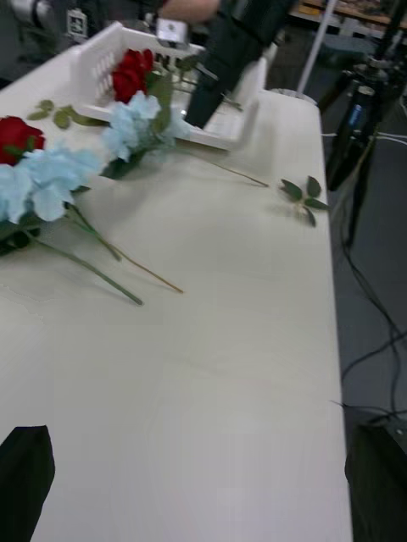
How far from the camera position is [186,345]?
40.0cm

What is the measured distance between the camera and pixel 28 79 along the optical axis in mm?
772

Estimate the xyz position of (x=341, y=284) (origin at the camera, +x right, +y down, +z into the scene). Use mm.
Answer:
(651, 64, 1546)

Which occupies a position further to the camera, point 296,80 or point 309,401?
point 296,80

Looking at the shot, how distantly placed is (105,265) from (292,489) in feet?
1.12

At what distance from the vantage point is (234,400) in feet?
1.20

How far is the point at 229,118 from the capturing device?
777mm

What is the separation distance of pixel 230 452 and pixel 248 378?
3.23 inches

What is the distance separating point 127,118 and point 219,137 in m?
0.19

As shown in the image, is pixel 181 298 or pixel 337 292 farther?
pixel 337 292

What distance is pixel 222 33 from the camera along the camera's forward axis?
40.9cm

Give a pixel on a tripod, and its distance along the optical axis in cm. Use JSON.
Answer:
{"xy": [365, 102], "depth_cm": 103.7}

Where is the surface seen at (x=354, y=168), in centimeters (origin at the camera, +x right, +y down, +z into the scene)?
(51.1, -34.7, 110.8)

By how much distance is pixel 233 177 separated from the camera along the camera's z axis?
642mm

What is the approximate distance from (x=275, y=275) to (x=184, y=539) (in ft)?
1.10

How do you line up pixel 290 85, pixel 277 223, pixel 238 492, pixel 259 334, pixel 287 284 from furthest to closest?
1. pixel 290 85
2. pixel 277 223
3. pixel 287 284
4. pixel 259 334
5. pixel 238 492

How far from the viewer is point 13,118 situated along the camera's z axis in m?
0.52

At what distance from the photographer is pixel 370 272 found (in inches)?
63.82
